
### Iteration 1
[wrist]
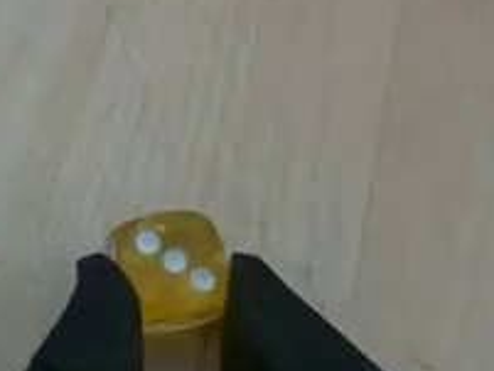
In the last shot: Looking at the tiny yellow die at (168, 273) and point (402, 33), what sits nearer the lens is the tiny yellow die at (168, 273).

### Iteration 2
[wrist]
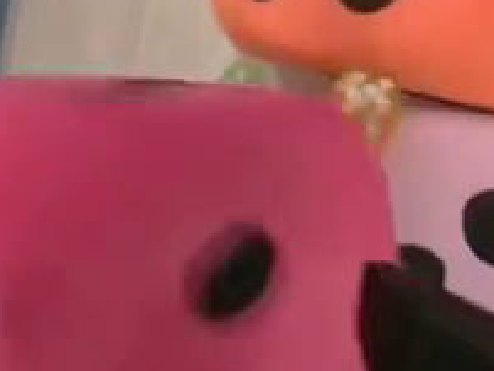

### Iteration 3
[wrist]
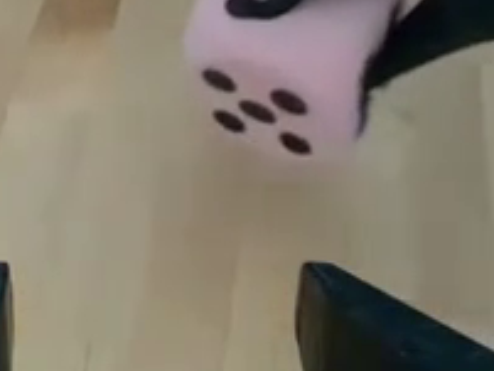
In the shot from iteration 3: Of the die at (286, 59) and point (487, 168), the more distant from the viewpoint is point (487, 168).
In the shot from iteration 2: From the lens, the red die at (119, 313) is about 10.2 cm away.
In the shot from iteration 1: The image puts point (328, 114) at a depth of 10.5 cm.
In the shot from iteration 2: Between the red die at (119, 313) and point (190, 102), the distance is 3.2 cm.
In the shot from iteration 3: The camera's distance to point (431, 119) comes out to 52.3 cm.
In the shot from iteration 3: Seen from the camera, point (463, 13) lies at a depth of 35.3 cm.
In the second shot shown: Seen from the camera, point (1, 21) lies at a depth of 29.4 cm.
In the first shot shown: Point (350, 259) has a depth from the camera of 10.1 cm.
